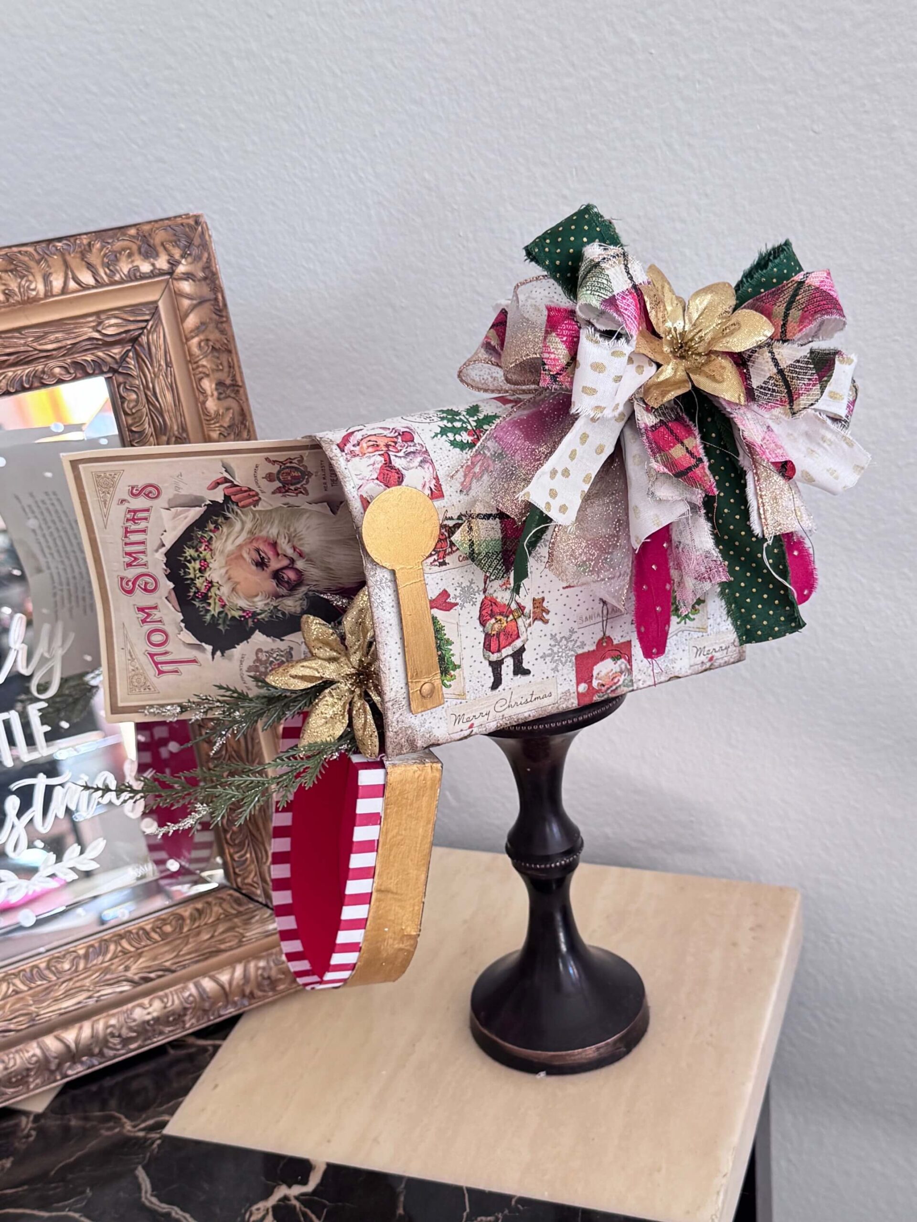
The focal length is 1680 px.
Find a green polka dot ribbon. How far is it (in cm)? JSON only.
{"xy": [741, 542], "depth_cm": 87.6}
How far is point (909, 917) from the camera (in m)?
1.181
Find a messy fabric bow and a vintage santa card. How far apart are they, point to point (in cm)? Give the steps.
Messy fabric bow: at (660, 429), depth ≈ 83.0 cm
Vintage santa card: at (209, 561), depth ≈ 91.9 cm
Offset across the image ≈ 24.5 cm
Depth offset = 91.9 - 83.0 = 8.9 cm
Distance = √(offset across the image² + depth offset²) = √(24.5² + 8.9²) = 26.1 cm
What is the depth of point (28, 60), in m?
1.069
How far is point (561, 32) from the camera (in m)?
1.043
